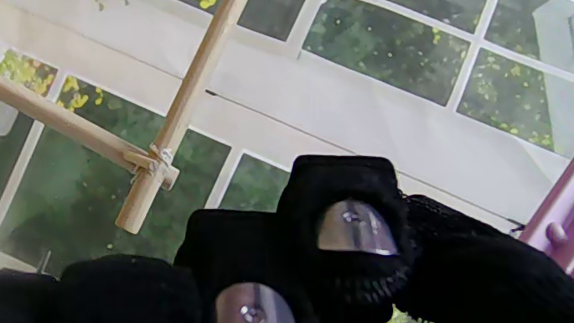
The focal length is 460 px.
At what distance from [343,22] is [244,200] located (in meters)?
0.237

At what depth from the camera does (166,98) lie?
515 mm

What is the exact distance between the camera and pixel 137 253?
482 millimetres

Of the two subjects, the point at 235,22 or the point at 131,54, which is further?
the point at 131,54

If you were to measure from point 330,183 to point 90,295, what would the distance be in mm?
46

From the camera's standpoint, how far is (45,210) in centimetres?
47.6

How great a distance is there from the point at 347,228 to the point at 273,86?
0.461 m

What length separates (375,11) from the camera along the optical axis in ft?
1.832

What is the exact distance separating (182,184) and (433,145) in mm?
279

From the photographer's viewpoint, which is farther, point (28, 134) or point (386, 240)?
point (28, 134)

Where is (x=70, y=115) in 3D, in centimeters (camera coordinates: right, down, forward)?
(-14.0, -3.0, 28.3)

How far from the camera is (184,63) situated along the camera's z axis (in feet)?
1.708

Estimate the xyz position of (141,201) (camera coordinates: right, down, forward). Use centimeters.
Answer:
(-8.9, 2.5, 27.0)

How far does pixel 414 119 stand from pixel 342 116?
79mm

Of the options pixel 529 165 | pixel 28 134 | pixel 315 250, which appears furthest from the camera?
pixel 529 165

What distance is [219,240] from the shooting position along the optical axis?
0.079 meters

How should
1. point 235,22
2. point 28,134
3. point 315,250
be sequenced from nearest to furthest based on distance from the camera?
1. point 315,250
2. point 235,22
3. point 28,134

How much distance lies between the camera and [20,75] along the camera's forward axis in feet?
1.607

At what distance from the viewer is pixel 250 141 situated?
513mm

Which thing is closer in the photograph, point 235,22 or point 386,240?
point 386,240

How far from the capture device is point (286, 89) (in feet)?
1.741

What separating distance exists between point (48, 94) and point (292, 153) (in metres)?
0.284

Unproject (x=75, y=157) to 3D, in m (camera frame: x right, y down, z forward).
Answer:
(-0.235, -0.005, 0.483)
